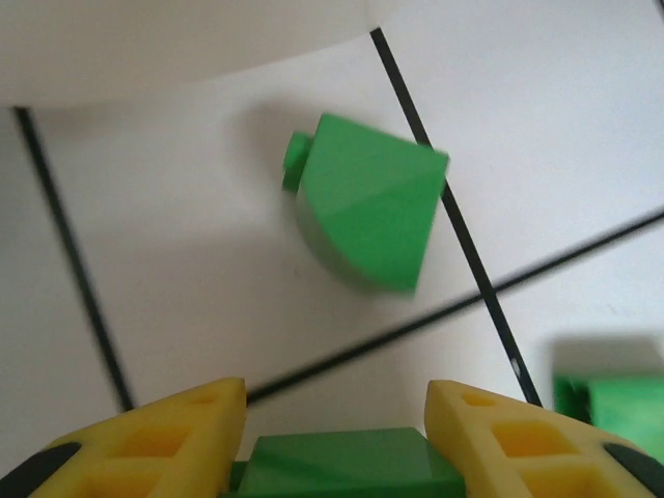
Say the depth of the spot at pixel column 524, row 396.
Somewhere near 11.5 centimeters.
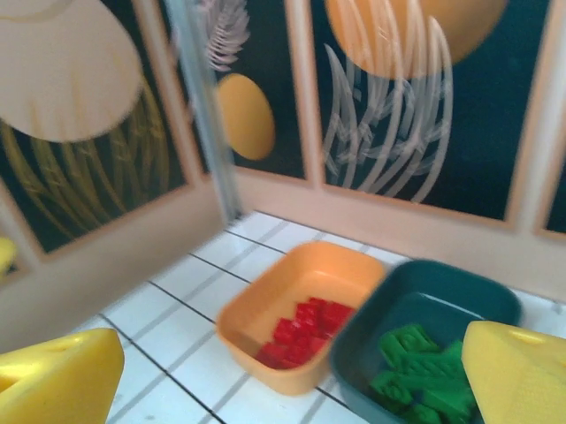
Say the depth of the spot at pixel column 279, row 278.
Somewhere near 56.2 centimeters.
